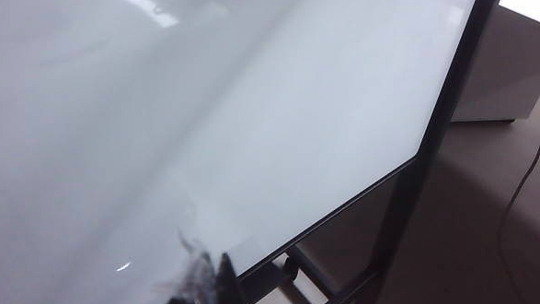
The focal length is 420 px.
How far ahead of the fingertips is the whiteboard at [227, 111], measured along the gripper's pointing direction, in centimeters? Around 24.4 centimeters
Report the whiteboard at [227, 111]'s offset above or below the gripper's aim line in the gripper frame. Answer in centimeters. Down: 10.0 centimeters
